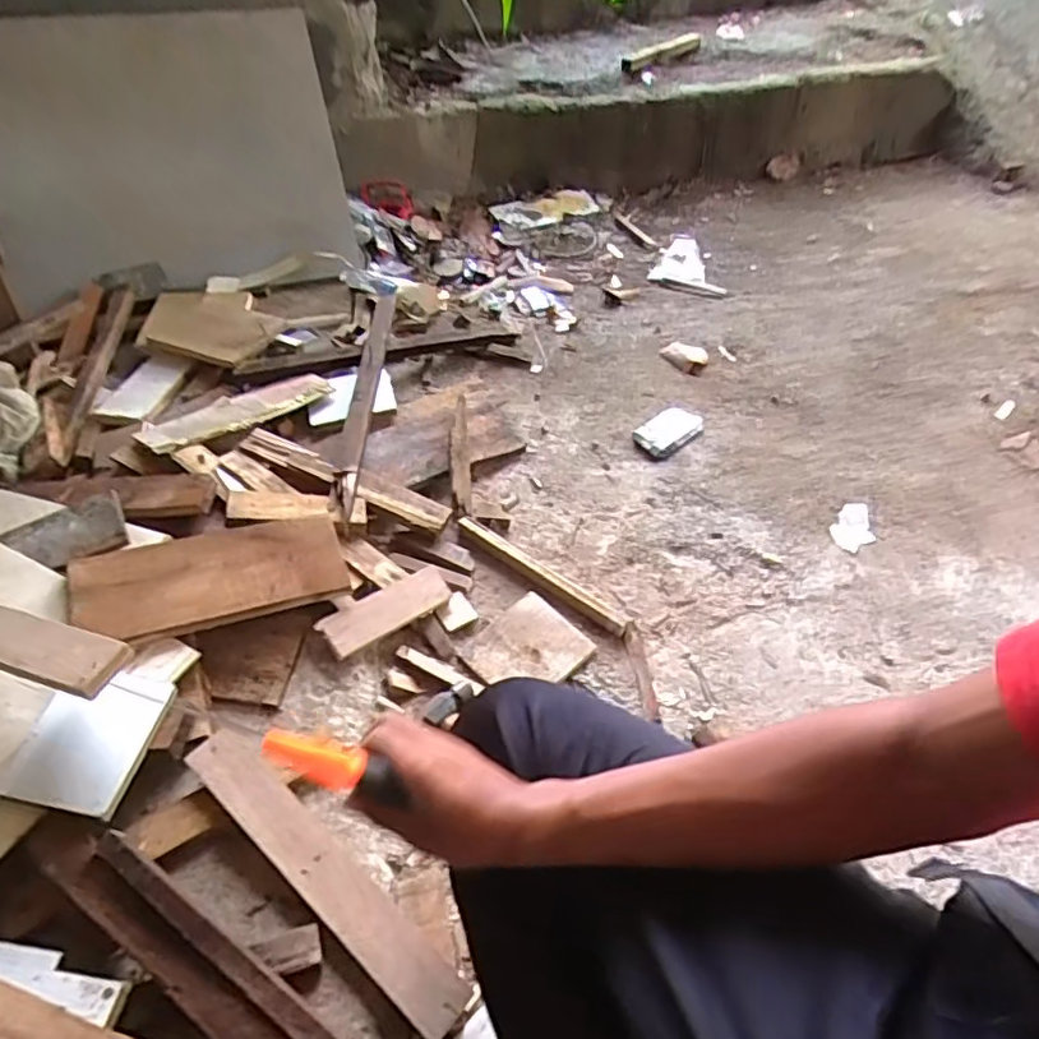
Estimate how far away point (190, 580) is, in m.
0.818
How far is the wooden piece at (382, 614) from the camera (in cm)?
87.0
